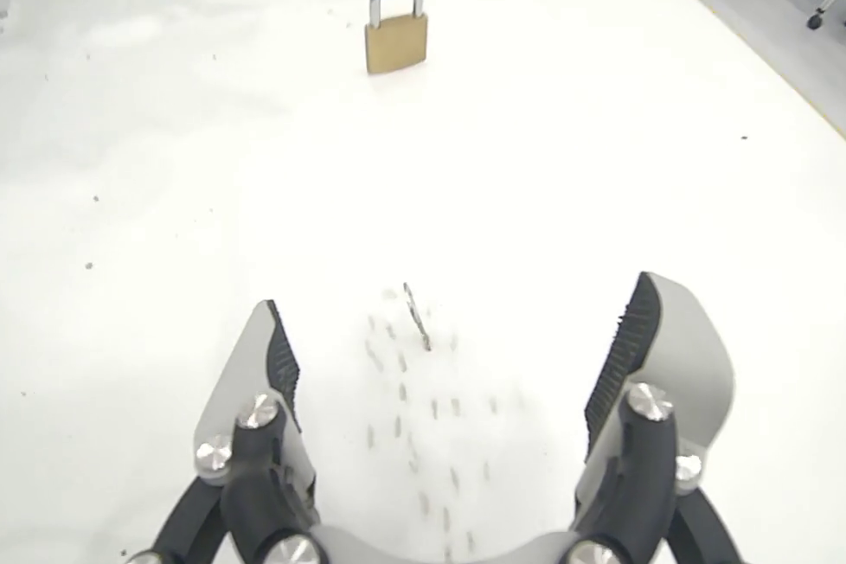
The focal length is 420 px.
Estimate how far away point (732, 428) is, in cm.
18.6
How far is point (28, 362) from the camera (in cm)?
18.6
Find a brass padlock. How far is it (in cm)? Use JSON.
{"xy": [393, 42], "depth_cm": 28.3}
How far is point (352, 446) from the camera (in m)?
0.175
